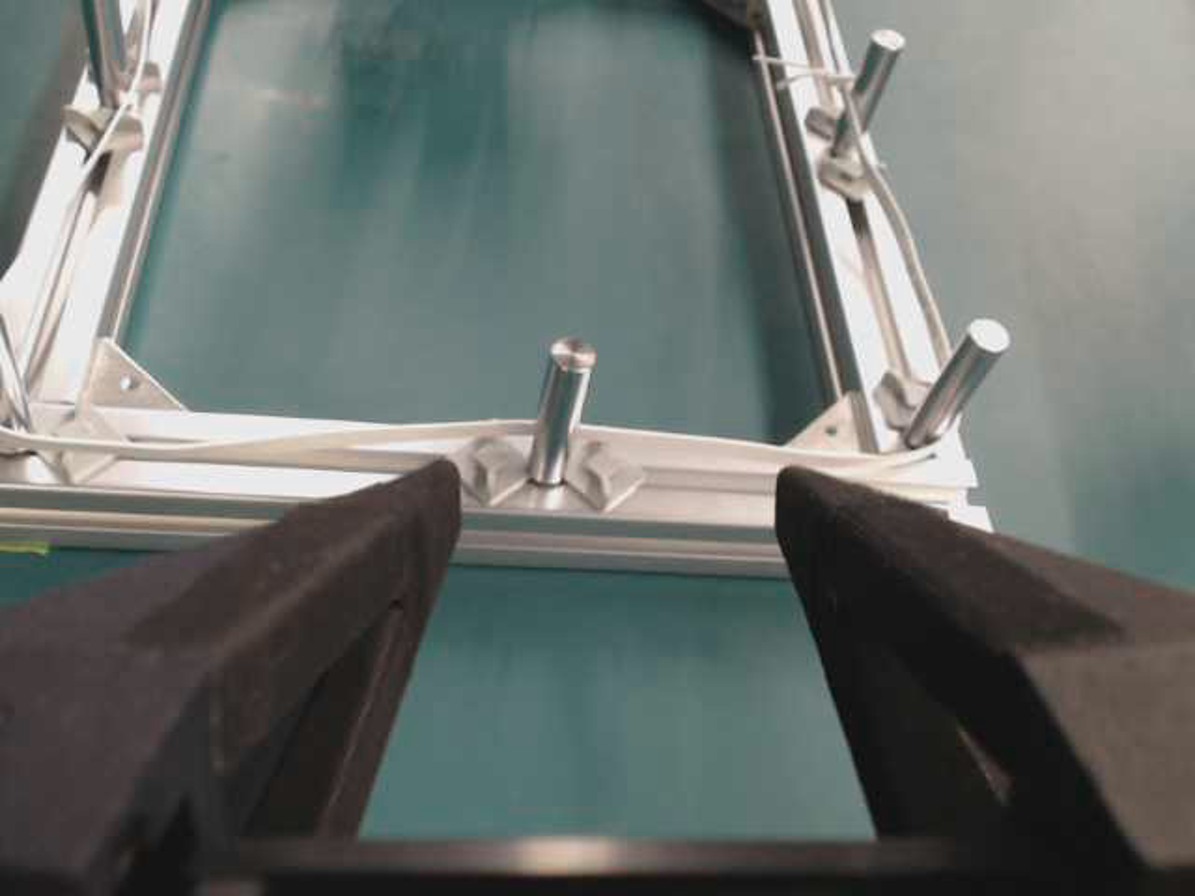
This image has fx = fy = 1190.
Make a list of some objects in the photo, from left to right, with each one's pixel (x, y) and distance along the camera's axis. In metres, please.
white cable: [43, 320]; 0.364 m
silver metal peg: [109, 56]; 0.402 m
white cable: [290, 450]; 0.341 m
silver metal peg: [566, 381]; 0.312 m
aluminum frame: [701, 504]; 0.358 m
white cable: [716, 448]; 0.365 m
white cable: [872, 172]; 0.458 m
silver metal peg: [885, 47]; 0.432 m
silver metal peg: [984, 342]; 0.340 m

